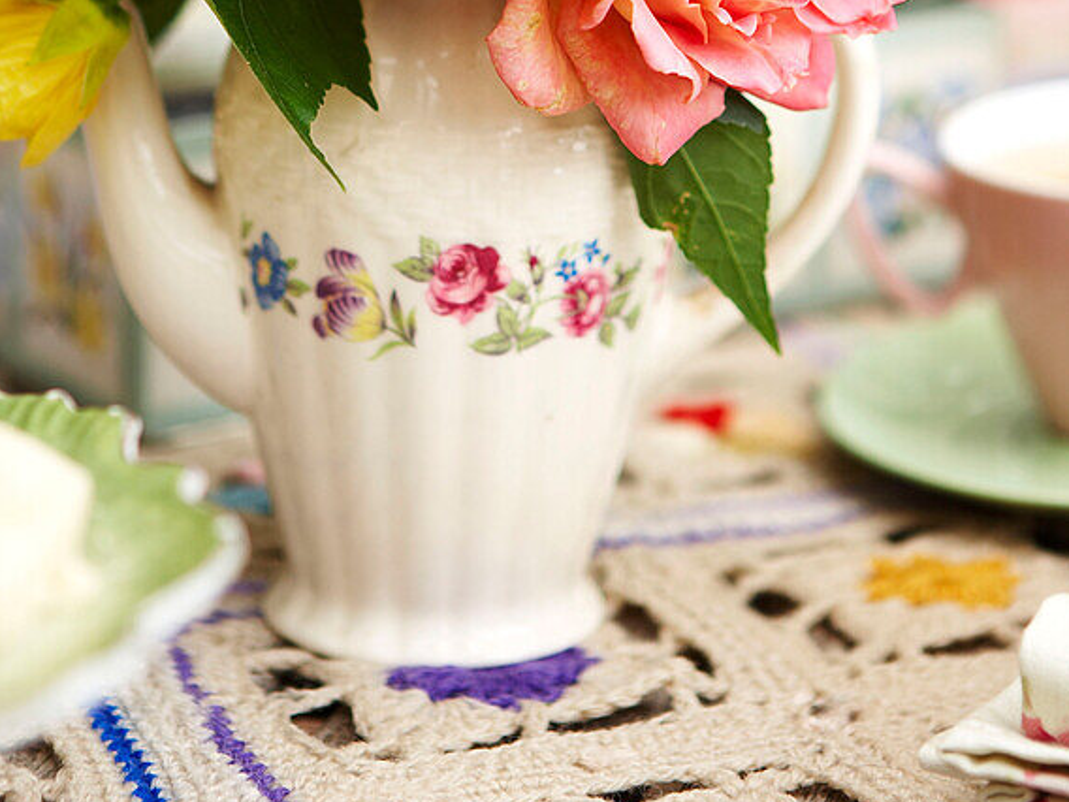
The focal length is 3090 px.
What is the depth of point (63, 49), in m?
0.648
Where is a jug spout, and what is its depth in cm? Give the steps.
Location: (170, 232)
Edges: (111, 70), (232, 407)
Size in the image = √((232 − 111)² + (407 − 70)²) = 358 px
Physical size ≈ 7.8 cm
Depth = focal length × physical size ÷ size in the image = 3090 × 7.8 ÷ 358 = 67.3 cm
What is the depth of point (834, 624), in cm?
69.6
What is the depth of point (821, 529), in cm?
74.9
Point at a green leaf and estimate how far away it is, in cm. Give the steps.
Location: (717, 206)
Edges: (704, 125), (768, 345)
Size in the image = √((768 − 704)² + (345 − 125)²) = 229 px
Physical size ≈ 4.8 cm
Depth = focal length × physical size ÷ size in the image = 3090 × 4.8 ÷ 229 = 64.8 cm
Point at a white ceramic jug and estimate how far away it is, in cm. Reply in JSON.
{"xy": [422, 315], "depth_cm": 65.0}
